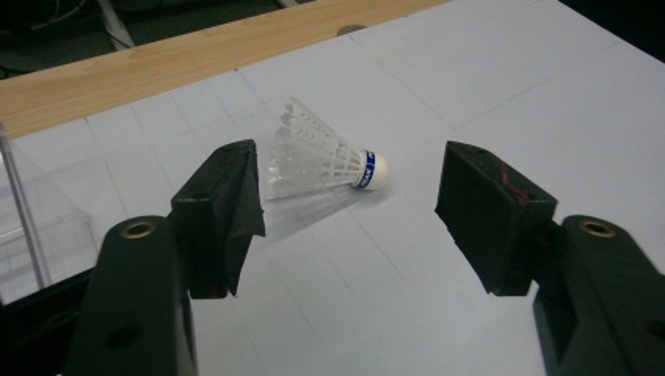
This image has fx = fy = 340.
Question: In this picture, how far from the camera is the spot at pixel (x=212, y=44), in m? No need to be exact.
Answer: Around 0.34 m

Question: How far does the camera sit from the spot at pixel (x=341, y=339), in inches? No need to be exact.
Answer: Around 7 in

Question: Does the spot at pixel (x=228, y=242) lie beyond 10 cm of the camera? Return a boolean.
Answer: False

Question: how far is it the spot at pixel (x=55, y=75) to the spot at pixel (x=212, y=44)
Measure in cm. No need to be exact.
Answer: Around 14 cm

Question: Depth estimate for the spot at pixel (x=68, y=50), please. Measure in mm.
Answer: Around 1253 mm

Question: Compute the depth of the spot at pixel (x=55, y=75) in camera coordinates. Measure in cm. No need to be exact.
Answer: Around 30 cm

